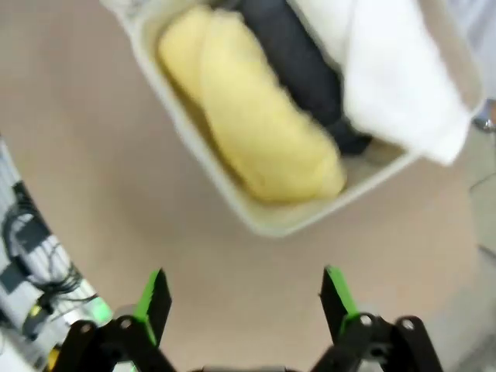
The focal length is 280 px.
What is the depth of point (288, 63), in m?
0.240
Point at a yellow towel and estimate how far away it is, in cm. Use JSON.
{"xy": [248, 139], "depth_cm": 24.3}
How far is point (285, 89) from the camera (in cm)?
25.4
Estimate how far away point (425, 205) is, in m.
0.368
